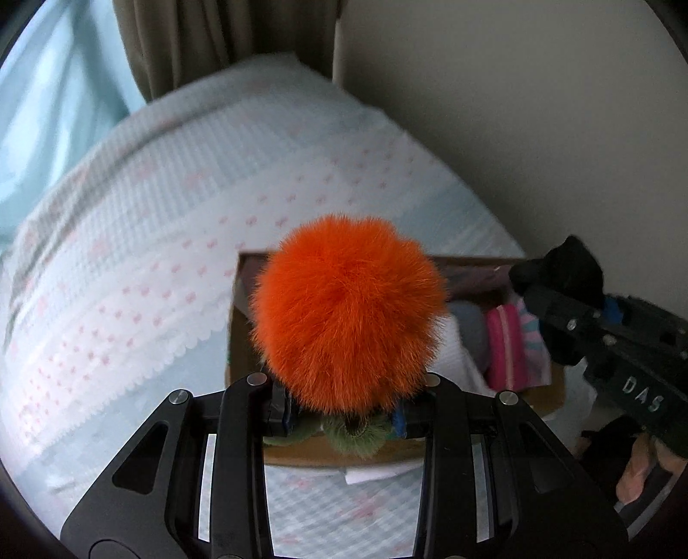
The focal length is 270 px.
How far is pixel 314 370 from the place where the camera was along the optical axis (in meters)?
0.07

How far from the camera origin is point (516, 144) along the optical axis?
1.167ft

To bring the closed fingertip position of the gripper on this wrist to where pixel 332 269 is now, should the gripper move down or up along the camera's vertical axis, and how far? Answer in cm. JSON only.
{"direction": "up", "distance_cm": 3.5}

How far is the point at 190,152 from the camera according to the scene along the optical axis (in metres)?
0.37

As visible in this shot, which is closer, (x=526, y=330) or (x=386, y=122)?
(x=526, y=330)

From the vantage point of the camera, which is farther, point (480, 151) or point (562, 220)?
point (480, 151)

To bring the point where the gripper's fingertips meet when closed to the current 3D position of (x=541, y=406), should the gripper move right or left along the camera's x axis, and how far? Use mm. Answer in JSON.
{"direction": "right", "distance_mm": 196}

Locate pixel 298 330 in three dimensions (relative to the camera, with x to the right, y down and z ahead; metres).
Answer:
(-0.012, 0.016, 0.068)

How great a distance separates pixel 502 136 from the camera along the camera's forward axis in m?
0.37

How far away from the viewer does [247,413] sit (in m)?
0.06

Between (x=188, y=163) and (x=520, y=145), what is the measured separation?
56.8 cm

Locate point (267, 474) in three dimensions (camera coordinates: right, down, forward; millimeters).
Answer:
(-84, 224, 218)

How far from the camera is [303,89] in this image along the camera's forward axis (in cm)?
44.8

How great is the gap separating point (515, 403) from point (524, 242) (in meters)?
0.51

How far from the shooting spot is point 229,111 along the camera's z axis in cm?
40.6

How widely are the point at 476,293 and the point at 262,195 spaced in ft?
1.00

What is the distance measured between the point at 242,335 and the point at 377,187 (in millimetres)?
272

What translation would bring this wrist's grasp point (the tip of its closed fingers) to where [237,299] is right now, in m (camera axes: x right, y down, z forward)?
(-0.083, -0.012, 0.065)

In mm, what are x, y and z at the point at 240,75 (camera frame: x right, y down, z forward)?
(-226, -426, 428)

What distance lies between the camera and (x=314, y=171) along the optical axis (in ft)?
1.20

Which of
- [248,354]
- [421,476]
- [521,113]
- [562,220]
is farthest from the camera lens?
[562,220]

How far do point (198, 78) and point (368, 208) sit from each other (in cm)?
55.2

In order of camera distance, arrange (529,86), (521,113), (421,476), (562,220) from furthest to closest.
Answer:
(562,220) → (521,113) → (529,86) → (421,476)

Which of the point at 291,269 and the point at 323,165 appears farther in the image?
the point at 323,165

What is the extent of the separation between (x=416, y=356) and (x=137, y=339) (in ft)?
1.15

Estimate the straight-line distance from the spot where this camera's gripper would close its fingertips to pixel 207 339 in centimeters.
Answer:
21.4

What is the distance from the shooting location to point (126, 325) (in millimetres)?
260
